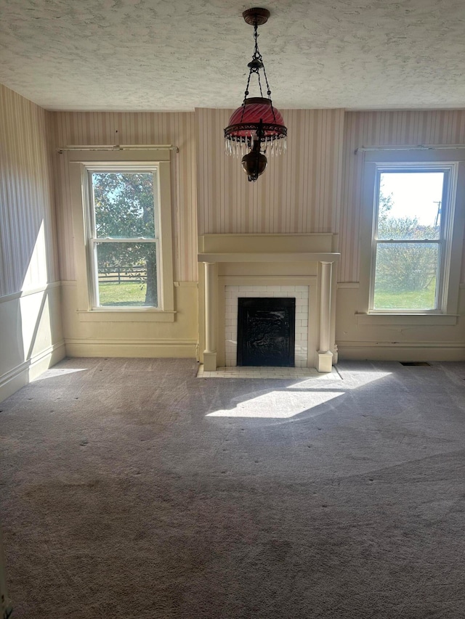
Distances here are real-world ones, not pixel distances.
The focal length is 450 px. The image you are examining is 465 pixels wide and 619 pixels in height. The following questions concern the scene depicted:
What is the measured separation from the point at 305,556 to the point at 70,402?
8.47ft

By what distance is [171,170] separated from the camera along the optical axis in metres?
4.96

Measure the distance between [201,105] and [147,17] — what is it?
1.91 meters

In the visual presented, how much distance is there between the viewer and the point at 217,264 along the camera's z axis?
4773 millimetres

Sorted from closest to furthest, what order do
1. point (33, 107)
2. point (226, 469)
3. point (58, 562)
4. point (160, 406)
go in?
point (58, 562) → point (226, 469) → point (160, 406) → point (33, 107)

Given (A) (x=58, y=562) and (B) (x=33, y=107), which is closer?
(A) (x=58, y=562)

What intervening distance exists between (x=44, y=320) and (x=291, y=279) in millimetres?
2680

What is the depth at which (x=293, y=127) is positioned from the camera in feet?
15.2

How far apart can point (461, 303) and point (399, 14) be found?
3.34 m

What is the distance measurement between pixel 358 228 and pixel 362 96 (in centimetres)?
134

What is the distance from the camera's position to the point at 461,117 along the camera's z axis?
15.6 ft

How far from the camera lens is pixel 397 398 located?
3.99 metres

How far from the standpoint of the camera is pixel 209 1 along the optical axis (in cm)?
247

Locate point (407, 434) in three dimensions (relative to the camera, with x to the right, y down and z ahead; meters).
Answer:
(1.28, 0.91, 3.27)

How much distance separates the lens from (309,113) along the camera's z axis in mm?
4617

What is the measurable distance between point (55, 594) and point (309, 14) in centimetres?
322

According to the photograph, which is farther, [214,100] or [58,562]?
[214,100]

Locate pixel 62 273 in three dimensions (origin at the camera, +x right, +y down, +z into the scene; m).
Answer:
(-1.96, -0.41, 5.18)

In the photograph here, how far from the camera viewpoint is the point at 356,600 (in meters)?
1.80

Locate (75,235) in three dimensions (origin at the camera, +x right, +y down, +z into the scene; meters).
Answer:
(-1.77, -0.83, 5.05)

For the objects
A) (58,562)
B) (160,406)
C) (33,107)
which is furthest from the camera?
(33,107)

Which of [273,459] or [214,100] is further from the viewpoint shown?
[214,100]

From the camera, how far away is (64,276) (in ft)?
17.0
